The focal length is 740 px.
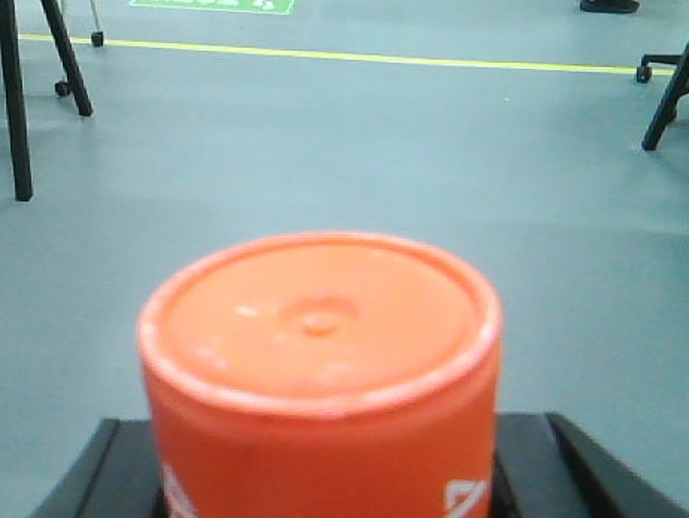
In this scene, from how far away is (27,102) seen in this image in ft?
8.300

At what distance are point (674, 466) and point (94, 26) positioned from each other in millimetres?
2787

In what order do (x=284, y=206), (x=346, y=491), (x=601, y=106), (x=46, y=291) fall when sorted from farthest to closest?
(x=601, y=106)
(x=284, y=206)
(x=46, y=291)
(x=346, y=491)

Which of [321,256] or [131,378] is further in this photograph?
[131,378]

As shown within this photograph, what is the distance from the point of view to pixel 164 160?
7.329 ft

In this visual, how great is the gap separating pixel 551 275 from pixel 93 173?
4.337ft

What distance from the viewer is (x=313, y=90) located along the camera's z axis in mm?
2699

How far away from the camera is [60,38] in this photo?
2244 mm

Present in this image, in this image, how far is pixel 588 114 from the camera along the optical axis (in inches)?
102.46

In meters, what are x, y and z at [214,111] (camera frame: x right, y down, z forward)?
(-0.448, -0.509, 2.522)

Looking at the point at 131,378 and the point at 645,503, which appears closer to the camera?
the point at 645,503

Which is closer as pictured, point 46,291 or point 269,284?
point 269,284

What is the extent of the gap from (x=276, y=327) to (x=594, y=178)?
229.1 cm

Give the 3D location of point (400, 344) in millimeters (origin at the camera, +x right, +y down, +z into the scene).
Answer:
(6, 9, 82)

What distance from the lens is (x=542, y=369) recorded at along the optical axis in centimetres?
156.1

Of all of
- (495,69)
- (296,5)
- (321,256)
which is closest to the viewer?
(321,256)

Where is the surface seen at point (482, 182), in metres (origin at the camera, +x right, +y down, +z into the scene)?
(0.409, -0.226, 2.195)

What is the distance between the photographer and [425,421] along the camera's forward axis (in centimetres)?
7.6

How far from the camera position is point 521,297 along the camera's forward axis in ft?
5.753

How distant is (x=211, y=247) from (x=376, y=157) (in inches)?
26.74

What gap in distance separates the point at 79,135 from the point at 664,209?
178.2 cm

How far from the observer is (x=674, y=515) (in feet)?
0.270

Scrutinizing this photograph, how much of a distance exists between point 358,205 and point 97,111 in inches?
40.85
